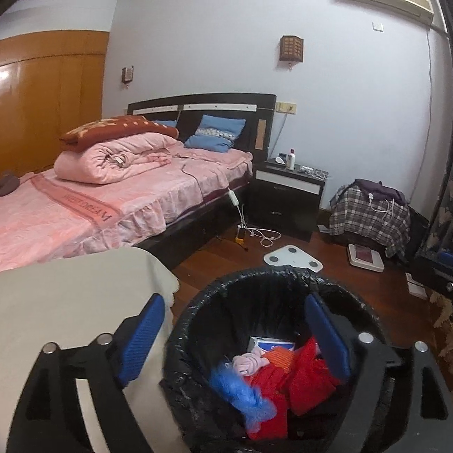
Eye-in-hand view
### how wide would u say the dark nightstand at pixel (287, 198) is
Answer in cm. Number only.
52.3

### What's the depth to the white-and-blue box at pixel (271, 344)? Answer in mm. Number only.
391

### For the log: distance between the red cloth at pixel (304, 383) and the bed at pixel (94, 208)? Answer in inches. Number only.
35.1

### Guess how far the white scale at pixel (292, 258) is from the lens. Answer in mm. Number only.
1281

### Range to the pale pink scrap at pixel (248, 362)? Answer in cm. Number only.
32.0

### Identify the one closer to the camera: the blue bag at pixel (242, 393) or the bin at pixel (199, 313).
blue bag

